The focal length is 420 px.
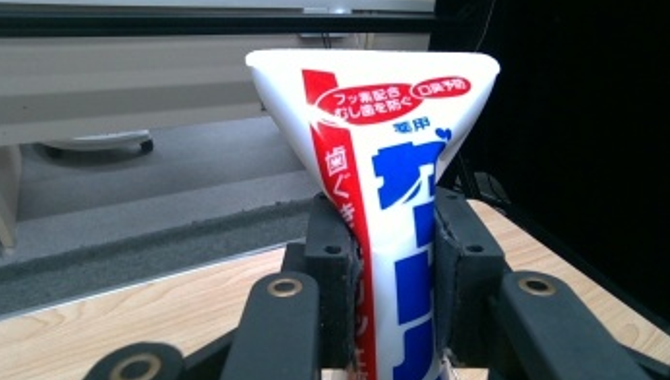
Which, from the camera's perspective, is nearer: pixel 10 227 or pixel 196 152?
pixel 10 227

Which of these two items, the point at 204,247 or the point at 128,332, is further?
the point at 204,247

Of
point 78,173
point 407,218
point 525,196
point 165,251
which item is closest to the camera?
point 407,218

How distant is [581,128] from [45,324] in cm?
110.0

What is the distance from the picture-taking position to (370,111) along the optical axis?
90mm

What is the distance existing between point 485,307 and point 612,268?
1.12 metres

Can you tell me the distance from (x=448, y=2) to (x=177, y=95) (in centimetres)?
85.5

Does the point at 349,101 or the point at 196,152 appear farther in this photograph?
the point at 196,152

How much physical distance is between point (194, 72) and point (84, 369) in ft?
3.53

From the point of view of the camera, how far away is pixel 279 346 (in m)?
0.06

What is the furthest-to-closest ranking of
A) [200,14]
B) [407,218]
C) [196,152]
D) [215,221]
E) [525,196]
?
1. [196,152]
2. [215,221]
3. [525,196]
4. [200,14]
5. [407,218]

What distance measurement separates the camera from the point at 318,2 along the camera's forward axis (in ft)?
3.96

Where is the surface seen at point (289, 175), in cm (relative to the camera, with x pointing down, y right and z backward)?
(-6.0, -18.6, -174.0)

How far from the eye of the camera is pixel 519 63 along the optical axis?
3.870ft

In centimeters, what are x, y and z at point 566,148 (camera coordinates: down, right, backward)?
(-10.7, 59.2, -106.3)

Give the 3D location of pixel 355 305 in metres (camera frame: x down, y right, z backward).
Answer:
(0.024, 0.004, -0.088)

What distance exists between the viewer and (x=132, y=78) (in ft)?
3.88

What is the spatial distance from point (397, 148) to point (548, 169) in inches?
46.60

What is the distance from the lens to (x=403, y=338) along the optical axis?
87 mm

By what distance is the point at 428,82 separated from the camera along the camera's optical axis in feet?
0.31

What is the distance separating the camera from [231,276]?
16.26 inches

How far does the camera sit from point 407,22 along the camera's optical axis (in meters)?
1.30

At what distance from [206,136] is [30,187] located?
2.330 feet
